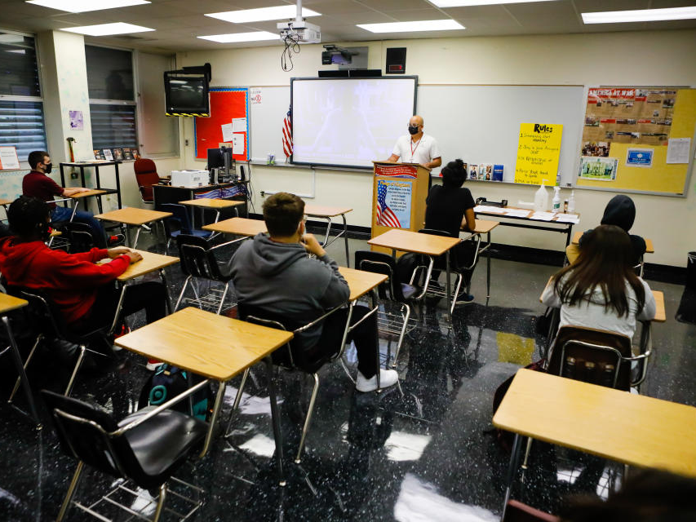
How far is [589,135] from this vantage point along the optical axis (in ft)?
19.1

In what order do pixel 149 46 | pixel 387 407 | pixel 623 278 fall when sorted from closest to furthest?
pixel 623 278
pixel 387 407
pixel 149 46

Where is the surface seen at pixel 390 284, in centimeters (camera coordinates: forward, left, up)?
(344, -29, -16)

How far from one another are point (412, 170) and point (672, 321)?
2770mm

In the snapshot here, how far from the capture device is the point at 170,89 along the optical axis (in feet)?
25.0

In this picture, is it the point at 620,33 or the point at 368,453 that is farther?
the point at 620,33

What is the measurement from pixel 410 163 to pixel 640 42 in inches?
112

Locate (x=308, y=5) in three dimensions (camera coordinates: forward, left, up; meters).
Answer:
(4.85, 0.38, 2.47)

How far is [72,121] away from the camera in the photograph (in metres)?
6.84

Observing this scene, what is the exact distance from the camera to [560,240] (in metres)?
6.29

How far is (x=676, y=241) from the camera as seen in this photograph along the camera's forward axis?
576 centimetres

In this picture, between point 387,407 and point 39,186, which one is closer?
point 387,407

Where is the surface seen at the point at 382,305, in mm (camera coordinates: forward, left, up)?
(4540, -309, -402)

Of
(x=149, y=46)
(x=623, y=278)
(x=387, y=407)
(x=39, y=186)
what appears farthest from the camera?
(x=149, y=46)

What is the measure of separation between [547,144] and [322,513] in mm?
5259

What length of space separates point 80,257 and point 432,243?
243 cm

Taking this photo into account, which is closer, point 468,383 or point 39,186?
point 468,383

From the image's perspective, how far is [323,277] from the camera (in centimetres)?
228

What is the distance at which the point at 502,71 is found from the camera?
612 centimetres

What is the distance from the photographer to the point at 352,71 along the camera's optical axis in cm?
694

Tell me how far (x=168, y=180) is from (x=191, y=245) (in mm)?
3968

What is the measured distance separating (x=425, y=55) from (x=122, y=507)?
6.07 meters

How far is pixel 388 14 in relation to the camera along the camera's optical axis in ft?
16.8
